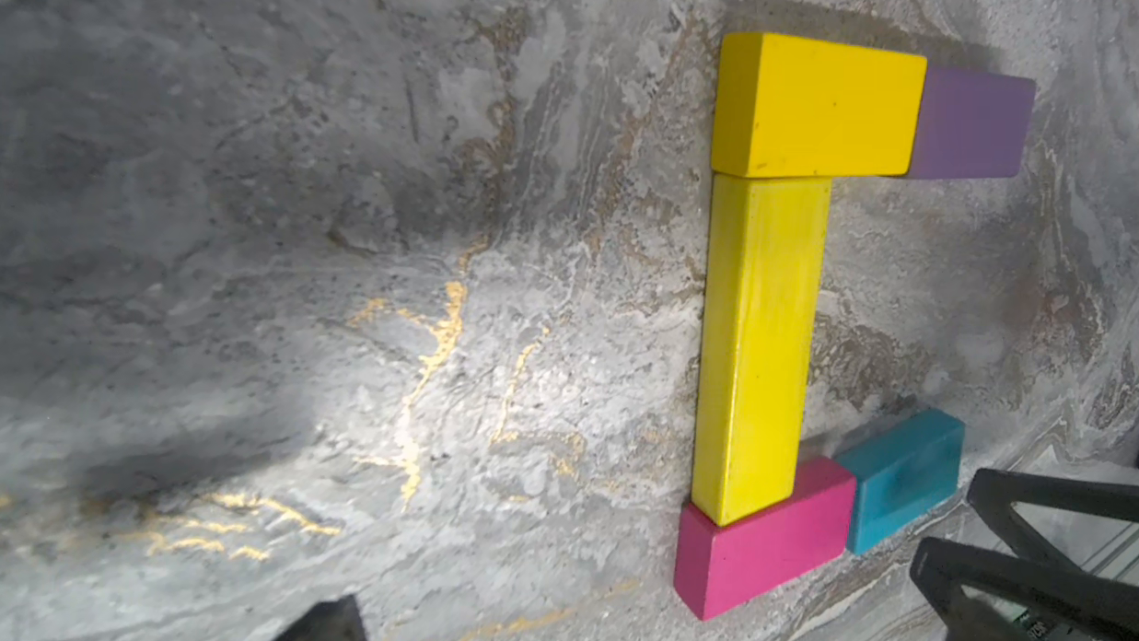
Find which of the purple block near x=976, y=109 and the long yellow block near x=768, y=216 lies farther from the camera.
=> purple block
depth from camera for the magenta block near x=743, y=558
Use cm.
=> 17.8
